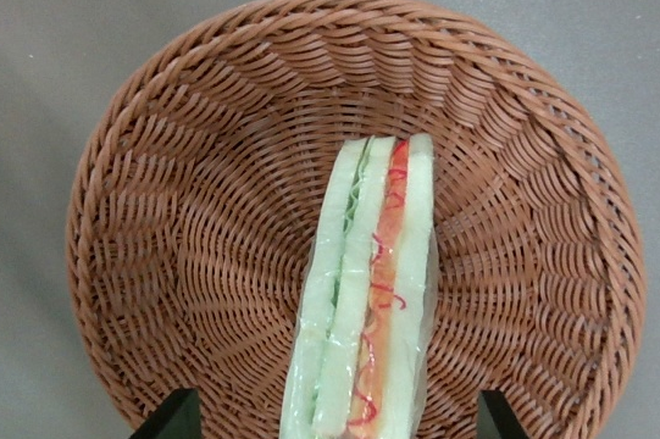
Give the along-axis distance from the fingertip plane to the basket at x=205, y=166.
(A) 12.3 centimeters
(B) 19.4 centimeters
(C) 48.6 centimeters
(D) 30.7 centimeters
(A)
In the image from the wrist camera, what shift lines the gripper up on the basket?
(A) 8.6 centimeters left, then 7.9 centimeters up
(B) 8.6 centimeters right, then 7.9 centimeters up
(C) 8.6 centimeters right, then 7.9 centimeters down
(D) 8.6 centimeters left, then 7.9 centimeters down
(A)
